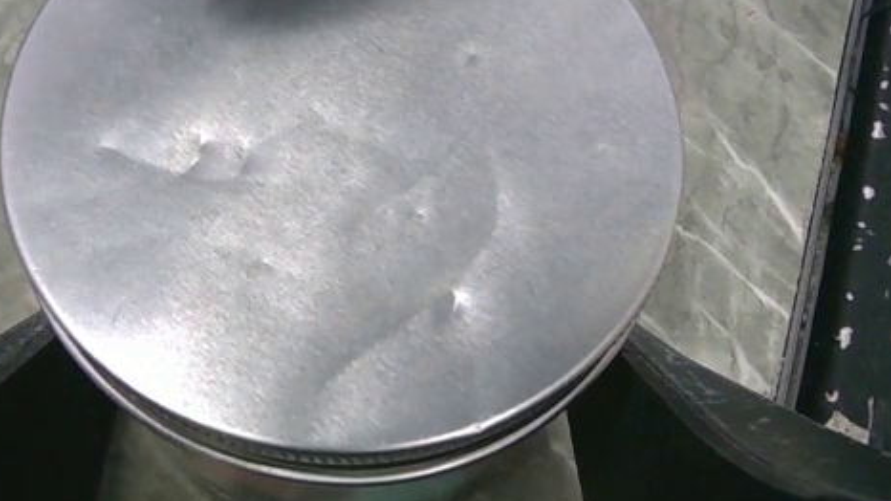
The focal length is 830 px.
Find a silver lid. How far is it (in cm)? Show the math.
Location: (341, 152)
Edge pixels: (26, 265), (667, 80)
Span in pixels = sqrt((667 - 26)^2 + (265 - 80)^2) = 667 px
Real span ≈ 7.8 cm
Depth = focal length * real span / span in pixels = 830 * 7.8 / 667 = 9.7 cm
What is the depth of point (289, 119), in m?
0.097
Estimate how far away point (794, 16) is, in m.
0.223
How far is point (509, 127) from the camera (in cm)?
9.8
